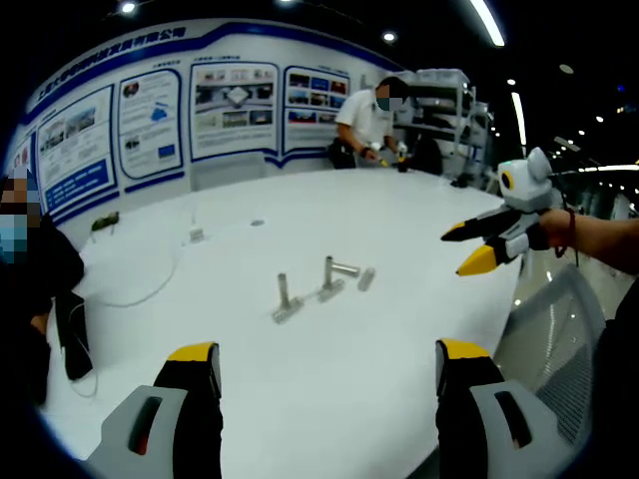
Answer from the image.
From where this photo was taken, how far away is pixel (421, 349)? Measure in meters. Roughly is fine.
0.24 meters.
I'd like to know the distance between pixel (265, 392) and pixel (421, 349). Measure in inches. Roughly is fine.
8 inches.
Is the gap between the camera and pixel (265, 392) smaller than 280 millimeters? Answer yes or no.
Yes.
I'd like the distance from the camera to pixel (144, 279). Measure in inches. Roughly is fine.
13 inches.
